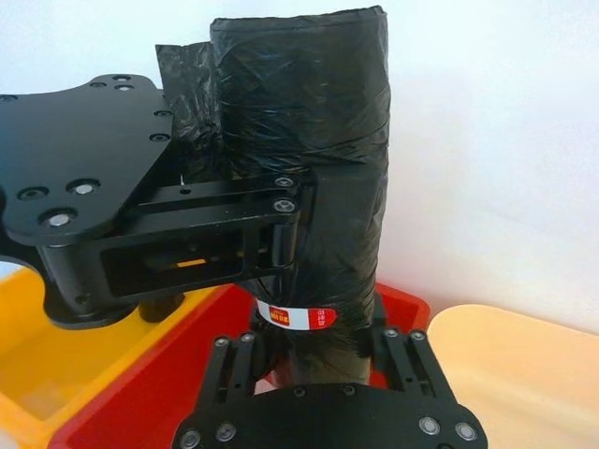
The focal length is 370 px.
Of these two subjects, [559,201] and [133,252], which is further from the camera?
[559,201]

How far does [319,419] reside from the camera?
0.330 ft

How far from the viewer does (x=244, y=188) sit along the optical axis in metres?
0.100

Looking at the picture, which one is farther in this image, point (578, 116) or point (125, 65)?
point (125, 65)

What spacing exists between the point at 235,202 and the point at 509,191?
0.270 meters

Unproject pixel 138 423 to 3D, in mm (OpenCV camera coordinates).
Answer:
(-117, 144, 263)

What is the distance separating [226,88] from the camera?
10.7cm

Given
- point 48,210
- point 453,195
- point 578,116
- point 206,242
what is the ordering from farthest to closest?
point 453,195, point 578,116, point 206,242, point 48,210

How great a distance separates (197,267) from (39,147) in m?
0.045

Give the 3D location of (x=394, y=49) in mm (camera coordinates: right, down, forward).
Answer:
(74, -139, 289)

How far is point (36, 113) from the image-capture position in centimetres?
9.7

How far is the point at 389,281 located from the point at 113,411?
27.1 cm

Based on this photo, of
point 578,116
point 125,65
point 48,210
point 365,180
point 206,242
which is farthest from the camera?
point 125,65

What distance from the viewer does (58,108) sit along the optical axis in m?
0.101

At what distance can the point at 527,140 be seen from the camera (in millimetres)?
272

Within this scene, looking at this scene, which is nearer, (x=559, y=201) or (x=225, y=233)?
(x=225, y=233)

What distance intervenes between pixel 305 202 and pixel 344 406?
0.198 ft

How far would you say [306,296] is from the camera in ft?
0.440

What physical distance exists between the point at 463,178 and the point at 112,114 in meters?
0.278

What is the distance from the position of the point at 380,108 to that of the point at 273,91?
33 millimetres

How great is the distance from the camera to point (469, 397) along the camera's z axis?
31.5cm

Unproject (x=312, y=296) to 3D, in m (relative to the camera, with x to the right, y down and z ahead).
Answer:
(0.004, 0.026, 0.134)

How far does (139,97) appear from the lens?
115 mm
